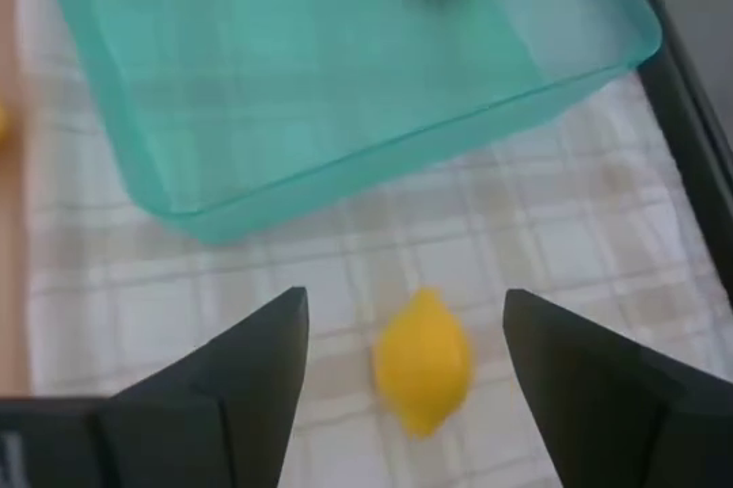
[request] Width of the lemon greater than 2 centimeters? True or false?
[reply] True.
[request] Distance from camera: which is greater, the checked cloth or the lemon?
[reply] Of the checked cloth and the lemon, the one sitting further away is the checked cloth.
[request] Tell me how far into the scene the teal tupperware sits, measured from the camera. Use cm.
[reply] Relative to the camera, the teal tupperware sits at a depth of 24.6 centimeters.
[request] What is the distance between the lemon @ (422, 358) and the checked cloth @ (562, 232), measured point to point in cm?
[reply] Between the lemon and the checked cloth, the distance is 12.9 centimeters.
